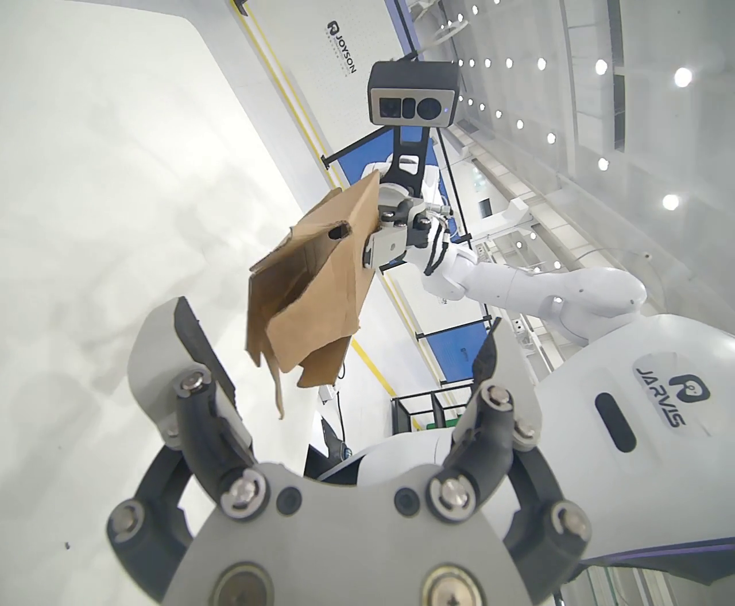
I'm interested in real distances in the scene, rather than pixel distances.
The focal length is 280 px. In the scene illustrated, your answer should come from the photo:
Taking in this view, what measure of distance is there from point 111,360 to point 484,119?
7.121m

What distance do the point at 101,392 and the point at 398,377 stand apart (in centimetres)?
290.4

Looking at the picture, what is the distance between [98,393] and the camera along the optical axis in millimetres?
202

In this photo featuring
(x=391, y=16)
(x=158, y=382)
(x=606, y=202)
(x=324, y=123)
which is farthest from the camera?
(x=606, y=202)

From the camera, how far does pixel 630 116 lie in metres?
2.986

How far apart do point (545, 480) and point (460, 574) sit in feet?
0.128

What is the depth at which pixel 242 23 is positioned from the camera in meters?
2.068

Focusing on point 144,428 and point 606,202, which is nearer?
point 144,428

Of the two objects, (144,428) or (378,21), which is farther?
(378,21)

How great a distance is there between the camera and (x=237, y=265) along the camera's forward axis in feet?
1.299

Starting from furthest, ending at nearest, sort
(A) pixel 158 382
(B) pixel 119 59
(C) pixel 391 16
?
(C) pixel 391 16 > (B) pixel 119 59 > (A) pixel 158 382

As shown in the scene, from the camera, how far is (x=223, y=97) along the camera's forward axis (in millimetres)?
472

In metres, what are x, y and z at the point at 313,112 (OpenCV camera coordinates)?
(-0.357, -1.868, 2.562)

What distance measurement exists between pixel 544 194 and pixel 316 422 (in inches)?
236.97

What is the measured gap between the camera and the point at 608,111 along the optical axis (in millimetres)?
3243

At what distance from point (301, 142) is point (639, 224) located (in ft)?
14.881

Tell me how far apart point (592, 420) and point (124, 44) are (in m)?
0.729

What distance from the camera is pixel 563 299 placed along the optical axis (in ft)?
1.526

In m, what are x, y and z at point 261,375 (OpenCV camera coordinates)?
(-0.125, 0.094, 0.382)

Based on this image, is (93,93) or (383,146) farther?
(383,146)

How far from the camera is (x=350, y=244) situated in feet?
0.454

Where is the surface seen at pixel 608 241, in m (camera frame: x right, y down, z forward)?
(3.837, -0.993, 3.885)

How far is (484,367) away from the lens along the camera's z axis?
101 mm
